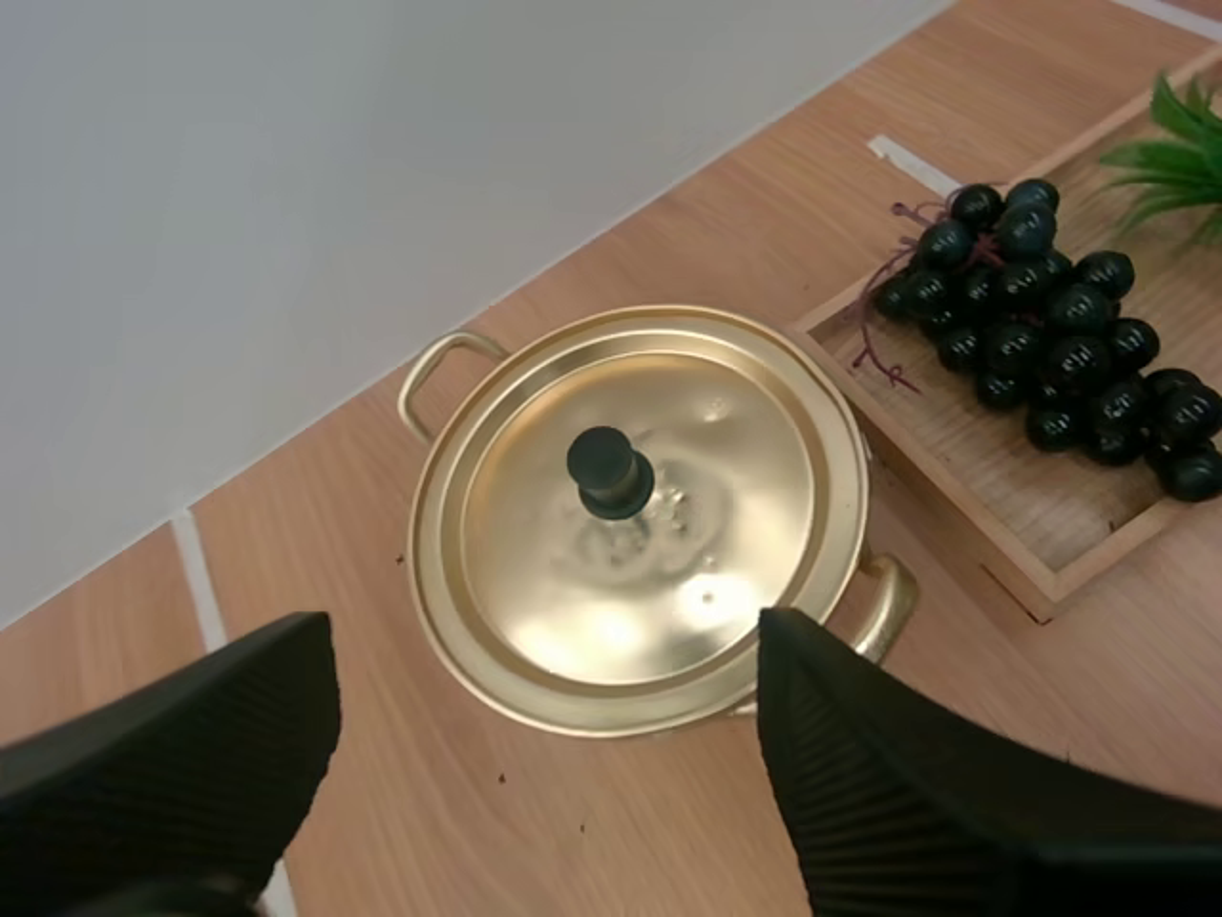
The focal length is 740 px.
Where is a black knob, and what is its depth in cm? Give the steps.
Location: (613, 476)
Edge pixels: (589, 430), (631, 514)
Size in the image = sqrt((631 - 589)**2 + (514 - 430)**2) = 94 px
Physical size ~ 3.4 cm
Depth = focal length * physical size / size in the image = 740 * 3.4 / 94 = 26.8 cm
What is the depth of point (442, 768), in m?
0.315
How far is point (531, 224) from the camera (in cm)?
41.5
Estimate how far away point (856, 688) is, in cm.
8.3
